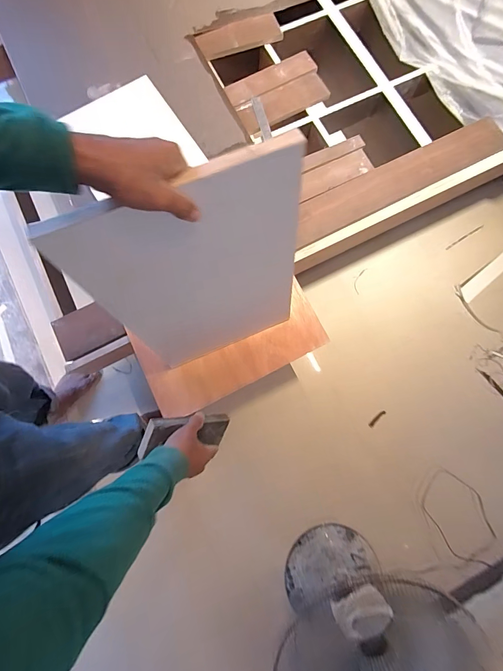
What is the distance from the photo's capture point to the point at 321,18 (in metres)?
1.07

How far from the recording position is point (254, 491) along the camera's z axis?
3.959ft

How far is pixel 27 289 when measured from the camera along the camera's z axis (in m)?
1.21

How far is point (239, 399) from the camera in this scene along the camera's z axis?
1222mm

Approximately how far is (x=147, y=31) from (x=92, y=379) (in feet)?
5.27

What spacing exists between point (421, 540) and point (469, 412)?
1.455 ft

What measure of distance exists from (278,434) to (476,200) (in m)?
1.16

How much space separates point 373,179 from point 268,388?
0.76 metres

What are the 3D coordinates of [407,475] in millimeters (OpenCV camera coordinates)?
(515, 455, 1164)

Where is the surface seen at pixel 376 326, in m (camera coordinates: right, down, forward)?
(0.448, -0.039, 1.216)

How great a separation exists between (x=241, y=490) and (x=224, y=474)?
78 millimetres

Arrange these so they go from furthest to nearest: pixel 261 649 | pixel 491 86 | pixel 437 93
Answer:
pixel 261 649 > pixel 437 93 > pixel 491 86

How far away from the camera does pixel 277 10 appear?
104.5cm

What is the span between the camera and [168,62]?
154.8 cm

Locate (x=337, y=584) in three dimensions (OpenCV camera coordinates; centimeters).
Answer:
(25.4, 72.3, 106.2)

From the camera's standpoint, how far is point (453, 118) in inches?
42.84

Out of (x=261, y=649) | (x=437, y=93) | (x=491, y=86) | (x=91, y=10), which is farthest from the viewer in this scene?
(x=91, y=10)

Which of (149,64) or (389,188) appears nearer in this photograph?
(389,188)

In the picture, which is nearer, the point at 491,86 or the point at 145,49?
the point at 491,86

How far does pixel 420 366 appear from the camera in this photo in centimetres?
120.4

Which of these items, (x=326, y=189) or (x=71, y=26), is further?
(x=71, y=26)

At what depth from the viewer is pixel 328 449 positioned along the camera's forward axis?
1192 mm

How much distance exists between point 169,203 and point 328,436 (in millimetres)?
1036
